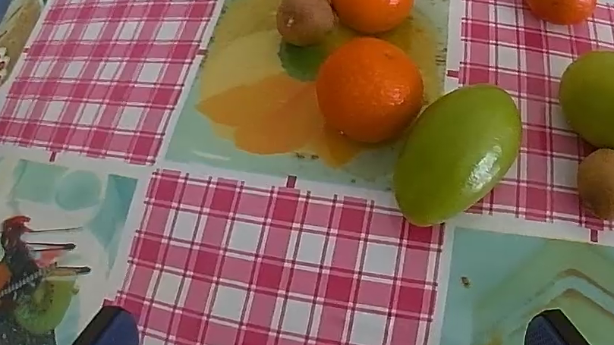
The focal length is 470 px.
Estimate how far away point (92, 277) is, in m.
0.179
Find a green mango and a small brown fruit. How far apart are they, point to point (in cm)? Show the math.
Green mango: at (612, 99), depth: about 15.0 cm
Small brown fruit: at (304, 14), depth: about 19.3 cm
Offset in the image plane: about 12.3 cm
Depth offset = 19.3 - 15.0 = 4.3 cm
Total distance = sqrt(offset in the image plane^2 + depth offset^2) = sqrt(12.3^2 + 4.3^2) = 13.0 cm
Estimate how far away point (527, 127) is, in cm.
18.4
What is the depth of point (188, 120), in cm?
20.3
